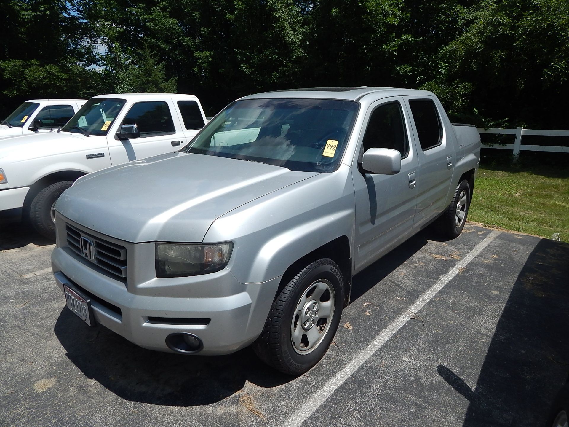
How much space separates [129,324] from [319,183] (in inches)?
59.0

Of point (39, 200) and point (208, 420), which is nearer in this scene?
point (208, 420)

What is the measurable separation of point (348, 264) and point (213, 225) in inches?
50.7

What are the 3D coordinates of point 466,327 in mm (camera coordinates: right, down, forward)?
(1576, 982, 3688)

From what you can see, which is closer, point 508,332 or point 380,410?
point 380,410

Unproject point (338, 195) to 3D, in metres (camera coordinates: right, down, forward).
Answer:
(0.38, -0.13, 3.03)

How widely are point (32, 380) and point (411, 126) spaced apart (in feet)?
12.5

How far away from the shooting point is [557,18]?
9.84 meters

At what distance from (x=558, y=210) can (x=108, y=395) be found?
763 centimetres

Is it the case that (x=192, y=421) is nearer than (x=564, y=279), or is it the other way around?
(x=192, y=421)

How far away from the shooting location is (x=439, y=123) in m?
4.95

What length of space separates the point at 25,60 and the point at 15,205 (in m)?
14.6

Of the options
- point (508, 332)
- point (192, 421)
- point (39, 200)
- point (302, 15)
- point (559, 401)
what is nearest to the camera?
point (559, 401)

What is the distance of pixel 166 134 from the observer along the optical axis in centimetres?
673

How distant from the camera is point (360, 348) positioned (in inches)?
132

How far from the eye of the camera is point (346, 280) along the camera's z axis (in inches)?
130

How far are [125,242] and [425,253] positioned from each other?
3977 mm

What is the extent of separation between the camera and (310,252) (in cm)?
285

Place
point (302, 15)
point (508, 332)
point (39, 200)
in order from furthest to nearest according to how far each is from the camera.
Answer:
point (302, 15) → point (39, 200) → point (508, 332)

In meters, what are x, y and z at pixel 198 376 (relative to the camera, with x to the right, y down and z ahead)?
(-0.61, 1.15, 3.01)

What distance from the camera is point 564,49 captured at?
32.1ft

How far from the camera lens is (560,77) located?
10188mm

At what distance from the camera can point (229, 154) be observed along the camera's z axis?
12.0 feet
